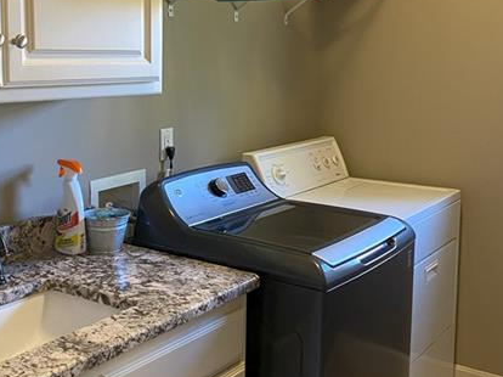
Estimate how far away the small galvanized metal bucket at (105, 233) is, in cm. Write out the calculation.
Opposite edges: (108, 206), (108, 254)
Real size ≈ 13.6 cm
Size in pixels = 254 − 206 = 48 px
Focal length ≈ 680 px
Distance = focal length × real size ÷ size in pixels = 680 × 13.6 ÷ 48 = 192.7 cm
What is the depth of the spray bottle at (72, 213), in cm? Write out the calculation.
Opposite edges: (70, 159), (69, 255)
Real size ≈ 26.8 cm
Size in pixels = √((70 − 69)² + (255 − 159)²) = 96 px
Distance = focal length × real size ÷ size in pixels = 680 × 26.8 ÷ 96 = 189.8 cm
